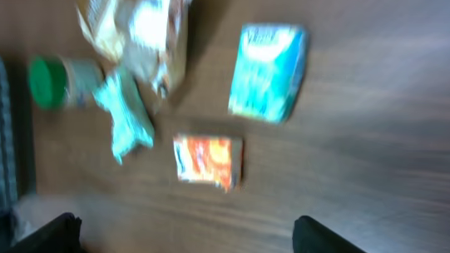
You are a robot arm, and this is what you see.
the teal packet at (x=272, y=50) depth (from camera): 214 millimetres
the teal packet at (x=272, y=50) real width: 56 millimetres
